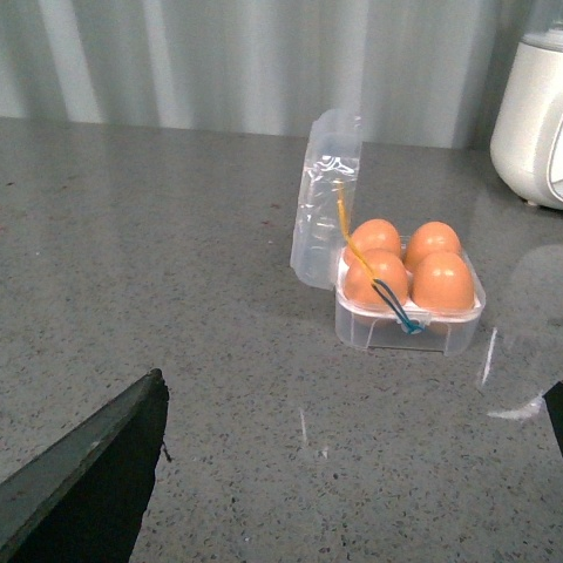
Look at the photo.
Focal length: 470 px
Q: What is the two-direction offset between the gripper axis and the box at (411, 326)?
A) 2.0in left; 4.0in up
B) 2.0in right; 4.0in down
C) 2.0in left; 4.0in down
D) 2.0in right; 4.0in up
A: B
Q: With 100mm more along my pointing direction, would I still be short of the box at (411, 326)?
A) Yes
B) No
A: A
